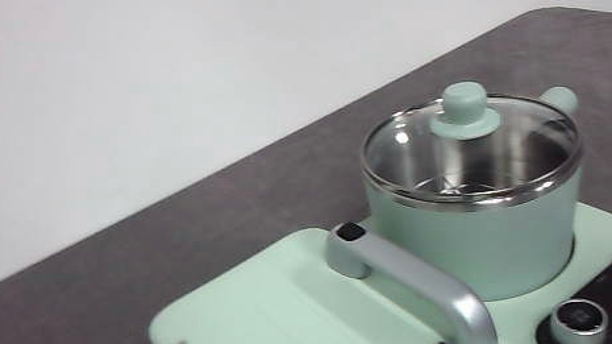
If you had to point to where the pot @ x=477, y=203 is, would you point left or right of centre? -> right
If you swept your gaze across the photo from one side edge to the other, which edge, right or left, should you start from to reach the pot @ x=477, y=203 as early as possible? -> right
